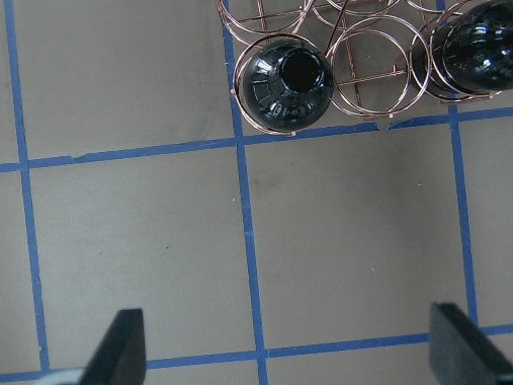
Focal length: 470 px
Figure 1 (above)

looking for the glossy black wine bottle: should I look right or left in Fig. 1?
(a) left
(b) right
b
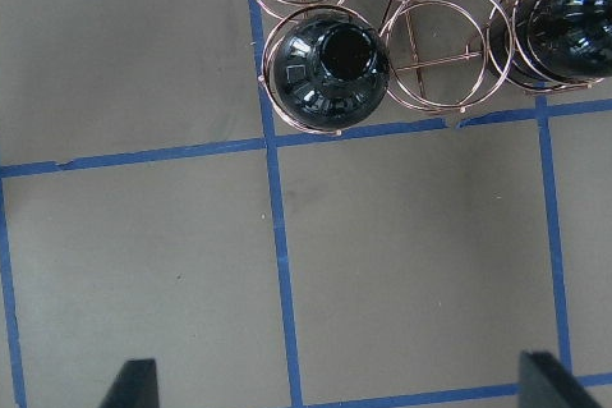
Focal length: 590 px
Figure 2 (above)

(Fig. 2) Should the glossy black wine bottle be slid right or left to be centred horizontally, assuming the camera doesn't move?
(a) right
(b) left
b
